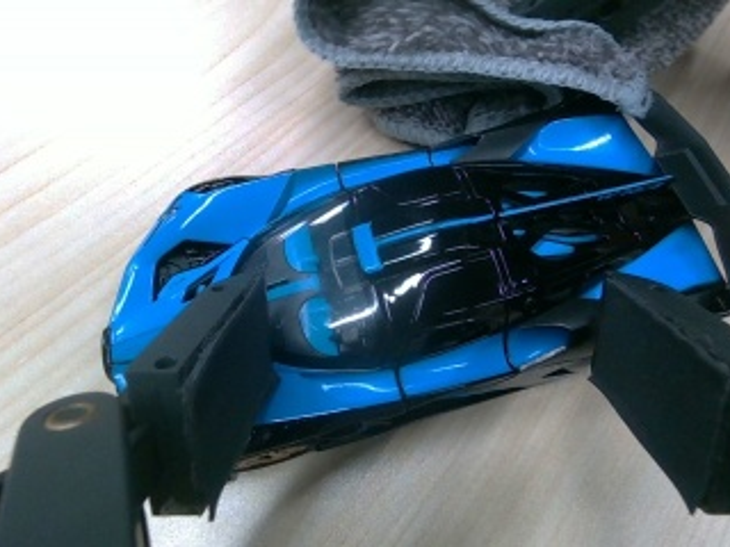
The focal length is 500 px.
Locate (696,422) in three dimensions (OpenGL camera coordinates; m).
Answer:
(0.045, -0.020, -0.065)

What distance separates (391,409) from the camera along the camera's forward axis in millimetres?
103

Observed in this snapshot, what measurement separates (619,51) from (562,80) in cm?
2.0

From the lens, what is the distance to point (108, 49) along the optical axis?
0.181 meters

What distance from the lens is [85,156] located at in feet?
0.521

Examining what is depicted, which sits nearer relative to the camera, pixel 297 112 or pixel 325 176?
pixel 325 176

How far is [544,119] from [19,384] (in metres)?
0.149

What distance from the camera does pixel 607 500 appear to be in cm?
11.4

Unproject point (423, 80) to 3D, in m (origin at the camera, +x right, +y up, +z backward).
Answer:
(0.017, 0.054, -0.139)

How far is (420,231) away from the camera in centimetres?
11.1

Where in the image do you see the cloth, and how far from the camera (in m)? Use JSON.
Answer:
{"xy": [471, 55], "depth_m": 0.125}

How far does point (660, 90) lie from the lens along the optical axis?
0.174 metres

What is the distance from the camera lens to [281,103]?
0.169 metres

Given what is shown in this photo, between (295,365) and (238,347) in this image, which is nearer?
(238,347)

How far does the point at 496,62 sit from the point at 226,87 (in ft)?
0.312

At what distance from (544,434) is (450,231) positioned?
5.6cm

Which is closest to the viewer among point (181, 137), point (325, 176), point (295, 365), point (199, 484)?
point (199, 484)

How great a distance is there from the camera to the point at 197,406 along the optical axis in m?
0.066
